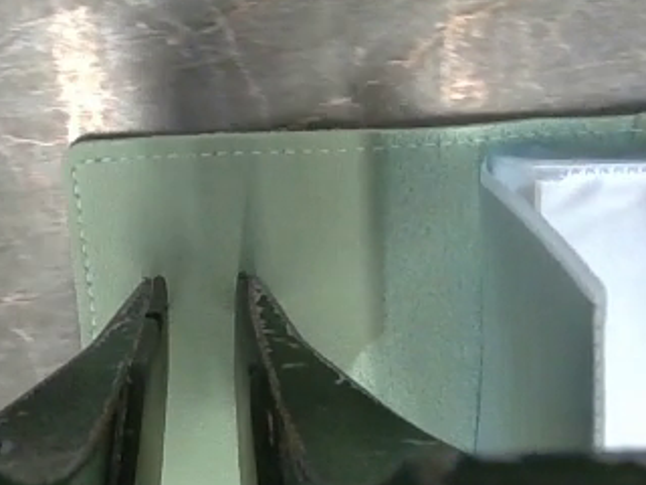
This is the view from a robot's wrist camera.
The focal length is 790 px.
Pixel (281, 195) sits 0.148 m from the camera.
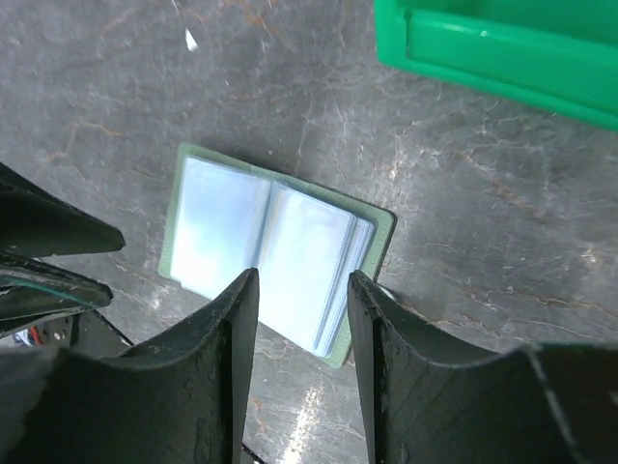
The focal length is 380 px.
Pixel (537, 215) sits 0.176 m from the camera.
